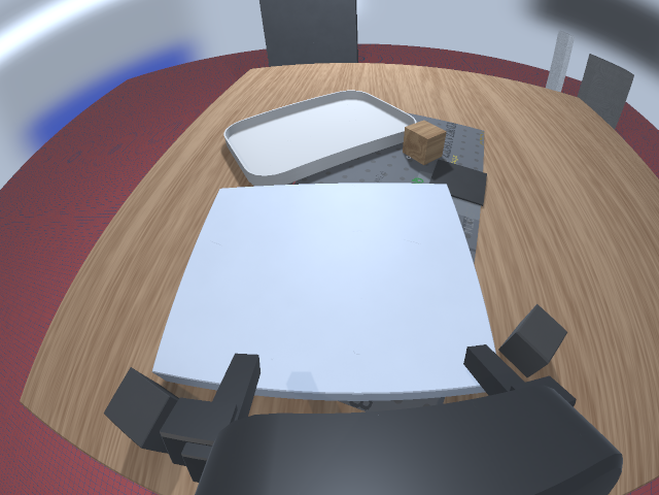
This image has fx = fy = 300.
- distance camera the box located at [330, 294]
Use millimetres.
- In camera coordinates, the box located at [330, 294] has a depth of 210 mm.
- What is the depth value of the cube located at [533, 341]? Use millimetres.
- In this image, the depth of the cube located at [533, 341] is roughly 162 mm.
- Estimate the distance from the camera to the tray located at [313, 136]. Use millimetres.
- Measured from the camera, the tray located at [313, 136] is 395 mm away.
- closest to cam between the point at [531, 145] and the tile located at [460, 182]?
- In the comparison between the point at [531, 145] and the tile located at [460, 182], the closer to the camera is the tile located at [460, 182].
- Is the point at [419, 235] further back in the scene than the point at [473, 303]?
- yes
